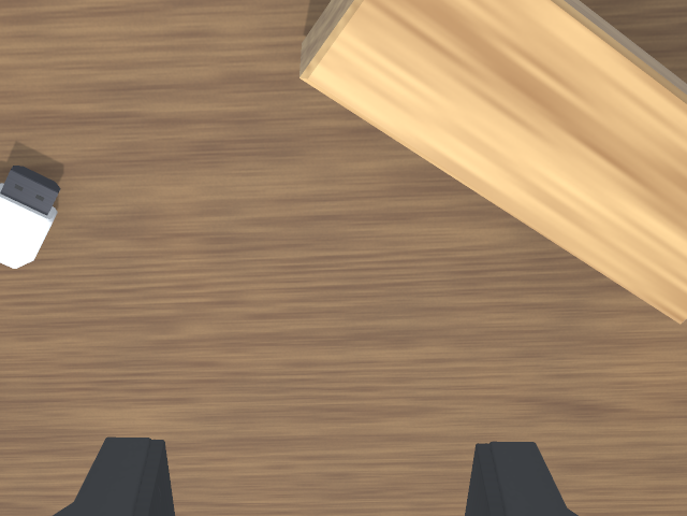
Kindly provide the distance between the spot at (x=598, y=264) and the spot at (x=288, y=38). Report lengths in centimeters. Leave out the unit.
10.0

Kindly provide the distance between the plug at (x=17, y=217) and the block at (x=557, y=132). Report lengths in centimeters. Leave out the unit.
14.7

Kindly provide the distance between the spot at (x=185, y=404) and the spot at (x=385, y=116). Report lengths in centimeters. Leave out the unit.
13.7

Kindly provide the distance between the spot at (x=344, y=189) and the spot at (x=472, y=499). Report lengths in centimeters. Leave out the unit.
11.7

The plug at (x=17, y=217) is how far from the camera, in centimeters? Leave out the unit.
23.1

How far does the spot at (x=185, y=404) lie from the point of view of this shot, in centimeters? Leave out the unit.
28.2

